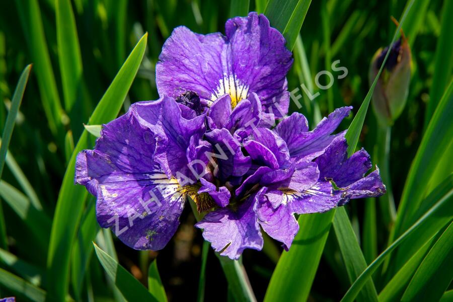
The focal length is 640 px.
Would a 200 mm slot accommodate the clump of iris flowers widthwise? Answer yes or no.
Yes.

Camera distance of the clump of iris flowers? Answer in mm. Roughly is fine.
253 mm.

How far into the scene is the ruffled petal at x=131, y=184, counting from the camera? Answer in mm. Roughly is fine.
246 mm.

